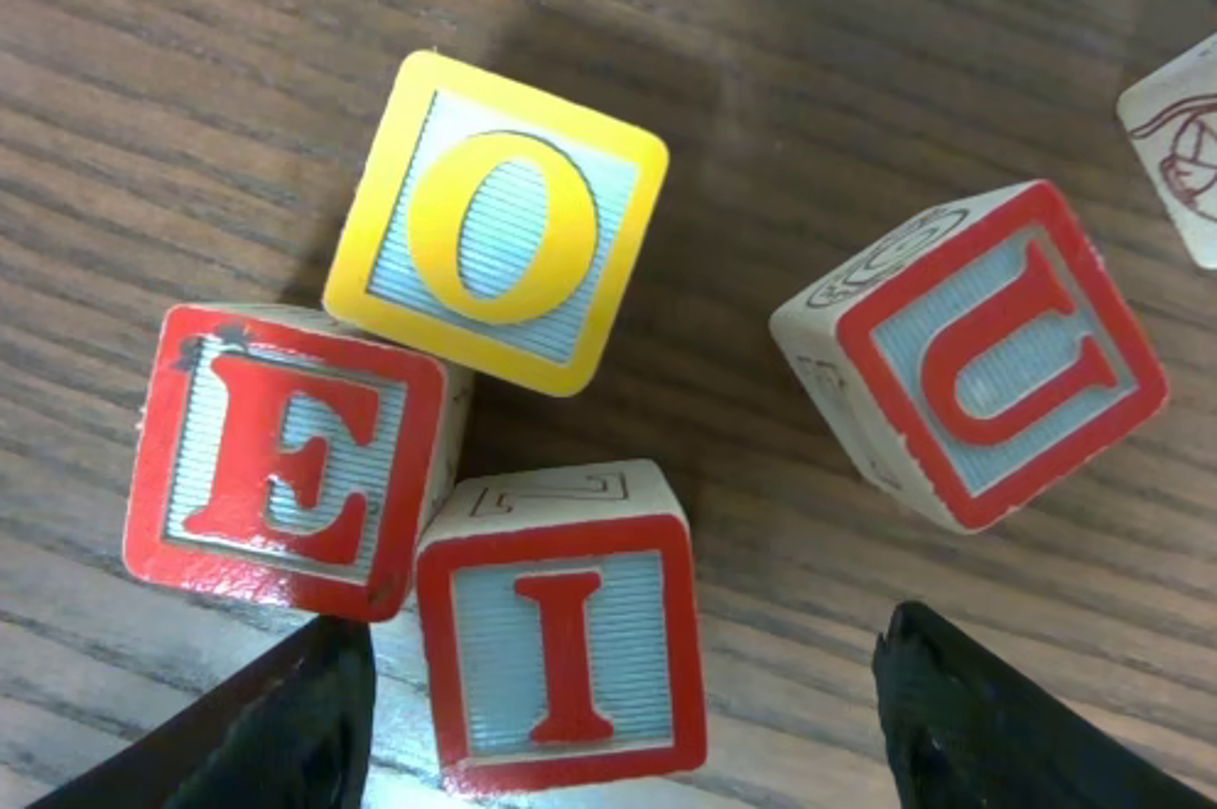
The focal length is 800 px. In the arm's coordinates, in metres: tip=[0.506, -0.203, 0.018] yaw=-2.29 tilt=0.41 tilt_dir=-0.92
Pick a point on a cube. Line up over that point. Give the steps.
Cube: pixel (555, 572)
Where the gripper would land: (611, 650)
Error right in the image ~ -0.006 m
Error up in the image ~ 0.012 m
Image right, in the arm's axes = (cos(yaw), sin(yaw)) = (cos(-2.29), sin(-2.29)) = (-0.659, -0.752)
Image up, in the arm's axes = (-sin(yaw), cos(yaw)) = (0.752, -0.659)
Move = error right * image right + error up * image up = -0.006 * (-0.659, -0.752) + 0.012 * (0.752, -0.659) = (0.013, -0.003) m
Target = tip + move = (0.506, -0.203) + (0.013, -0.003) = (0.519, -0.206) m
Distance to move = sqrt(0.013**2 + (-0.003)**2) = 0.013 m
Lined up before the move (within 0.02 m)? 0.013 < 0.02, so yes
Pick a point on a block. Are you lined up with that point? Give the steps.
Block: pixel (511, 180)
Where the gripper would land: (611, 650)
Error right in the image ~ -0.011 m
Error up in the image ~ 0.054 m
Image right, in the arm's axes = (cos(yaw), sin(yaw)) = (cos(-2.29), sin(-2.29)) = (-0.659, -0.752)
Image up, in the arm's axes = (-sin(yaw), cos(yaw)) = (0.752, -0.659)
Move = error right * image right + error up * image up = -0.011 * (-0.659, -0.752) + 0.054 * (0.752, -0.659) = (0.048, -0.027) m
Target = tip + move = (0.506, -0.203) + (0.048, -0.027) = (0.554, -0.230) m
Distance to move = sqrt(0.048**2 + (-0.027)**2) = 0.055 m
Lined up (within 0.02 m)? 0.055 >= 0.02, so no
